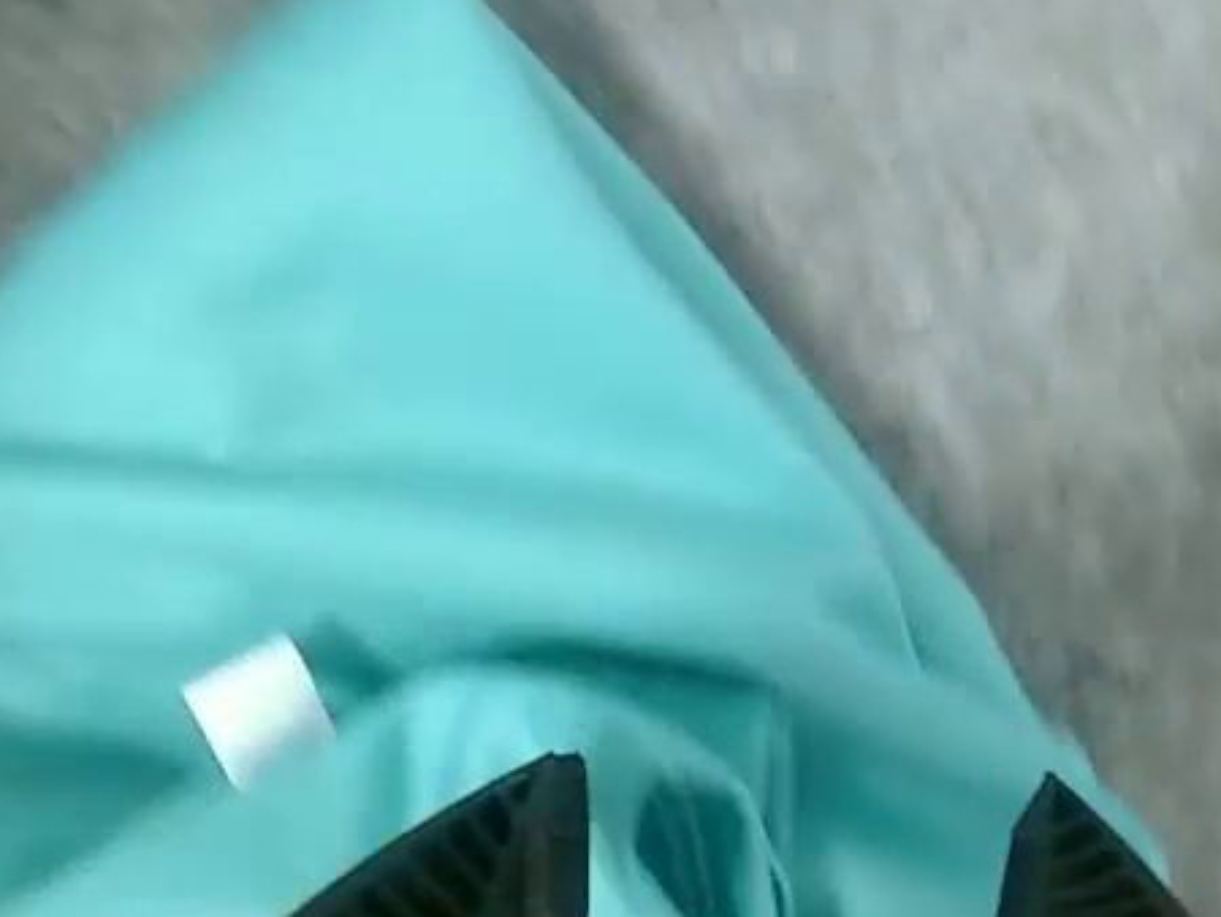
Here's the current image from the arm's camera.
* **grip width for the small white tag at pixel [256, 712]:** 0.7 inches
* **measured depth of the small white tag at pixel [256, 712]:** 6.3 inches
